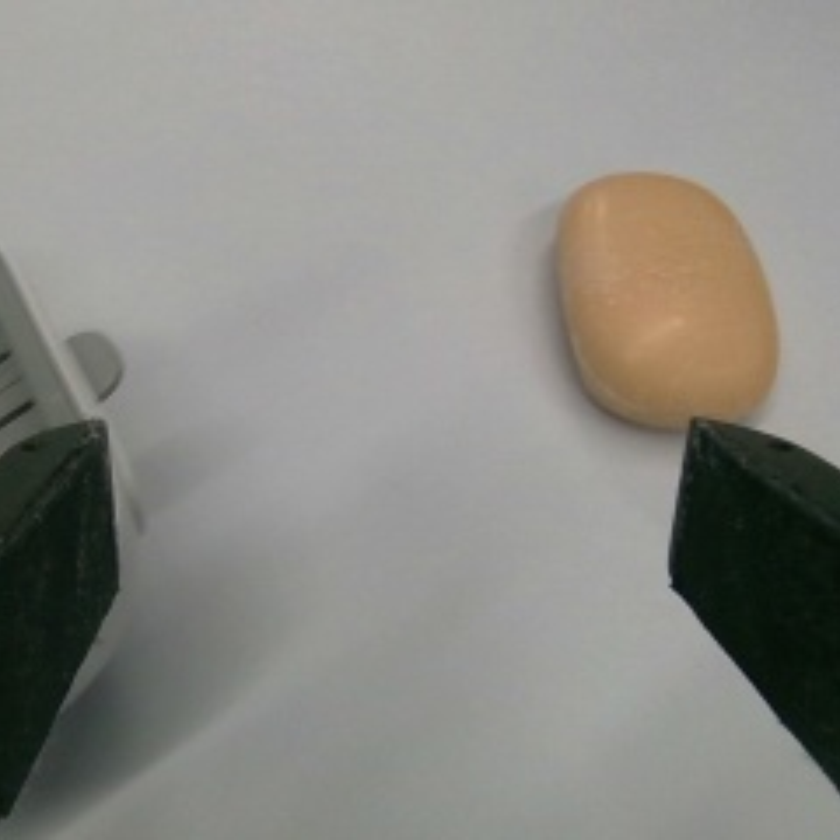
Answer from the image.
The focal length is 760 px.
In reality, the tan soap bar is 6 centimetres wide.
